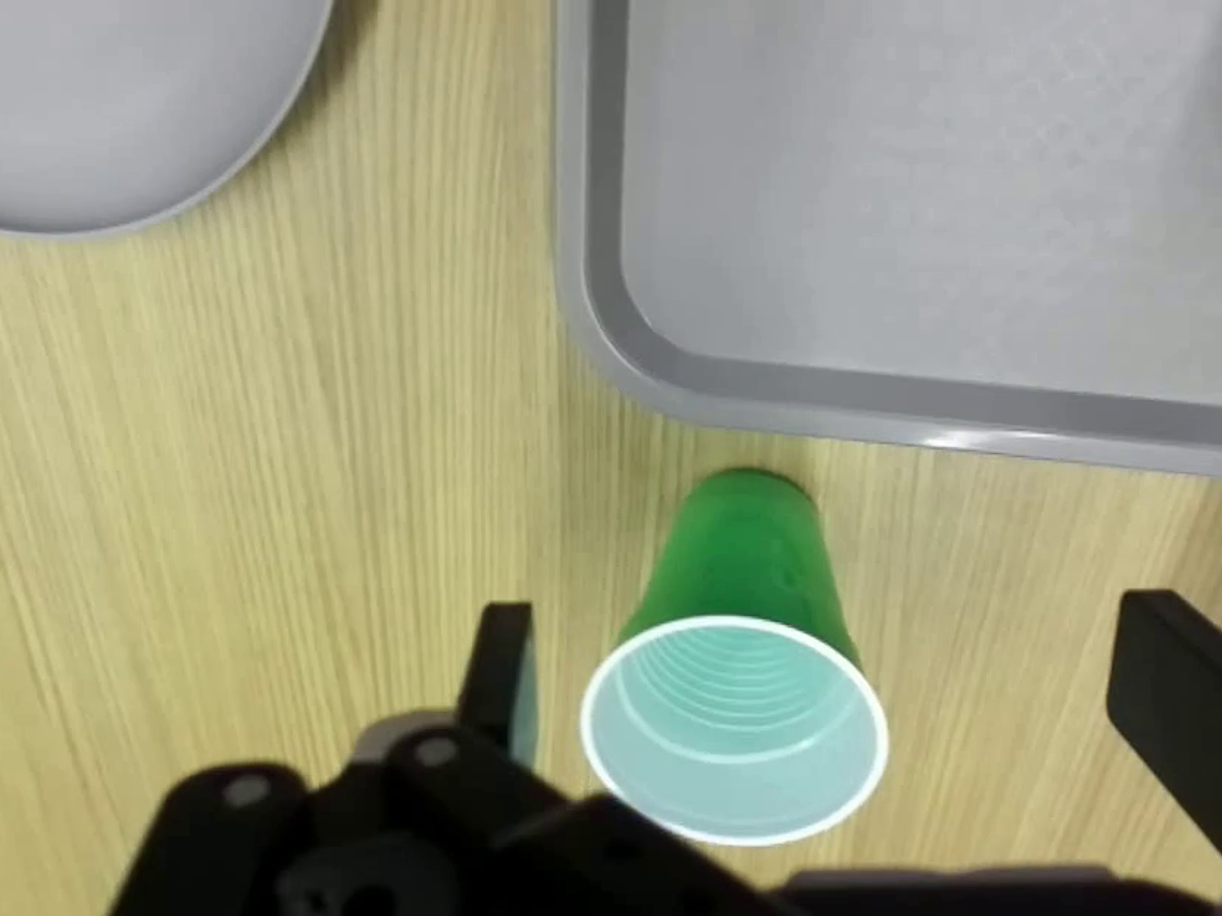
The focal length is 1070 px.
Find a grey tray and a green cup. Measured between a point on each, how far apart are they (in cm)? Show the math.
Grey tray: at (956, 225), depth ≈ 35.0 cm
Green cup: at (734, 725), depth ≈ 38.2 cm
Difference in the image plane ≈ 18.3 cm
Depth difference = 38.2 - 35.0 = 3.2 cm
Total distance = √(difference in the image plane² + depth difference²) = √(18.3² + 3.2²) = 18.6 cm
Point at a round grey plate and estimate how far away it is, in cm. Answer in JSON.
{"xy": [41, 115], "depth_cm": 37.2}
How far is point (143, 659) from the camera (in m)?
0.512
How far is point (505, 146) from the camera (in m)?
0.360
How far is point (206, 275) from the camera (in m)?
0.401
